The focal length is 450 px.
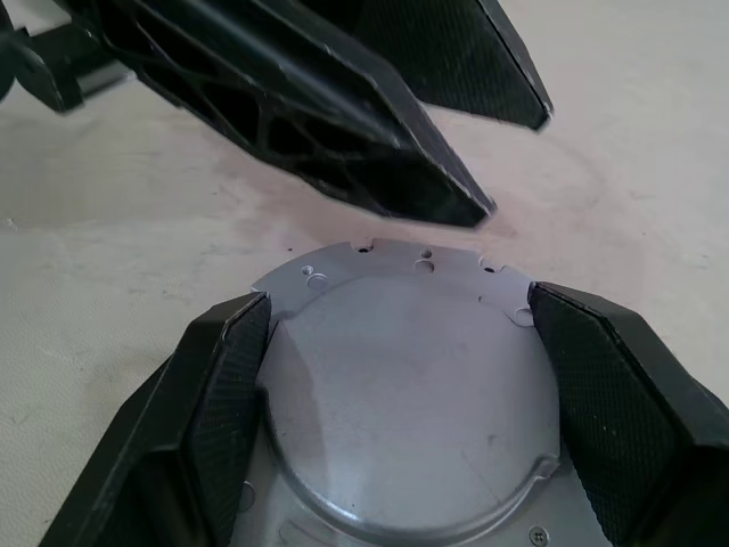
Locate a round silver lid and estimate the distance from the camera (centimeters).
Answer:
[403, 388], 8.8 centimeters

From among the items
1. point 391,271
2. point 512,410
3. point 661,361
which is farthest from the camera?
point 391,271

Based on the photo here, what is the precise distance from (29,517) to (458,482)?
8.7cm

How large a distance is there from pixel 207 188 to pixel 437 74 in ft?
0.313

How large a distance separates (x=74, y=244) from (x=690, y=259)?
0.201 metres

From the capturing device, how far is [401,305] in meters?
0.103

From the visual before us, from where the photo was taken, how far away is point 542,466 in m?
0.078

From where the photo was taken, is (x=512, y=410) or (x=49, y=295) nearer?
(x=512, y=410)

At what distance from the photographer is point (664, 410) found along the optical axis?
0.058m

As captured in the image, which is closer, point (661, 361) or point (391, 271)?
point (661, 361)

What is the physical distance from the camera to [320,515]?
0.075m

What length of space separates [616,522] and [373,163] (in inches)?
2.66

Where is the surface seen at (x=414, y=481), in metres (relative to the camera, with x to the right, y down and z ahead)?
(0.010, 0.036, 0.077)

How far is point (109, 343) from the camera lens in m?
0.118

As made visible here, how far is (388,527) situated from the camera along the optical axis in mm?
72

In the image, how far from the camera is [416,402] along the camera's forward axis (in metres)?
0.086

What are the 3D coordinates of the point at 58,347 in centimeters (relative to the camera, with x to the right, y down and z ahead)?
(-7.8, 1.9, 11.6)

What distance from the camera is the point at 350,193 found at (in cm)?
8.6
